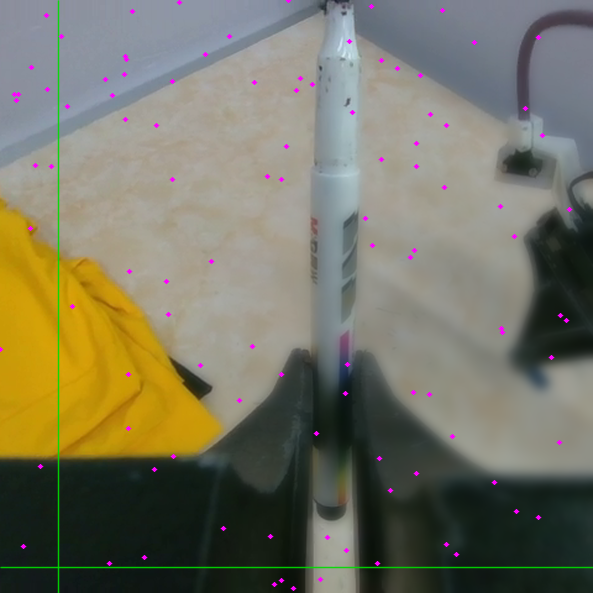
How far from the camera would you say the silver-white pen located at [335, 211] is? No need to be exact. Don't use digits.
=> eleven centimetres
